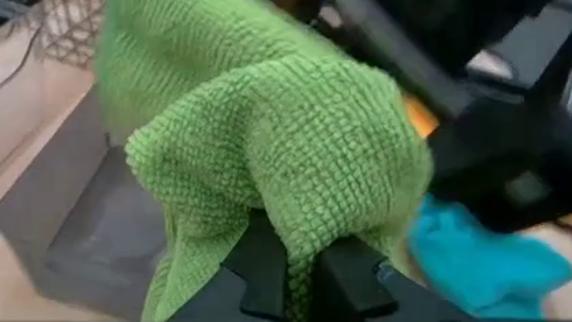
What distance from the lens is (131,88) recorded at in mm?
128

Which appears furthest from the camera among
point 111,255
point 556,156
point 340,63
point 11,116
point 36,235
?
point 11,116

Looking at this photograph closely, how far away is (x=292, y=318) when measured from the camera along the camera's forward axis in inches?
3.28

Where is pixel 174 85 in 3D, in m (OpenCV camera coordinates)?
(-0.032, -0.021, 0.123)

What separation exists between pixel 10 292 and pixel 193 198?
292 millimetres

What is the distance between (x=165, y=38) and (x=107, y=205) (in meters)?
0.30

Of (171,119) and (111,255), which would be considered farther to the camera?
(111,255)

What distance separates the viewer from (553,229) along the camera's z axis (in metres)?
0.51

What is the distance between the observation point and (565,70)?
61.7 cm

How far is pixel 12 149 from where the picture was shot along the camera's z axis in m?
0.41

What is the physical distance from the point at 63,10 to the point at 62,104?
21.5cm

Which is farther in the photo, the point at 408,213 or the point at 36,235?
the point at 36,235

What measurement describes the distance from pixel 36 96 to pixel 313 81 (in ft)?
1.55

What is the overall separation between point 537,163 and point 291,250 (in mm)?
117

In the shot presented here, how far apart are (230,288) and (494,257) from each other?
0.37m

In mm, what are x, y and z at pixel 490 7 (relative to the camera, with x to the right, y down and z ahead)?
(75, -56, 169)

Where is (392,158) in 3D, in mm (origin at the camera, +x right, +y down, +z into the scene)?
(21, 0, 92)

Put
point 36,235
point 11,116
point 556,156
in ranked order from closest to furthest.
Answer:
point 556,156, point 36,235, point 11,116

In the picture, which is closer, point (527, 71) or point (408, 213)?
point (408, 213)

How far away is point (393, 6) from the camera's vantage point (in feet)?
0.59

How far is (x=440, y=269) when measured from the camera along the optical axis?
1.257 feet

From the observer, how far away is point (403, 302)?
6.4 centimetres

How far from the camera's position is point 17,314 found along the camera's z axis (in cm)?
30.2
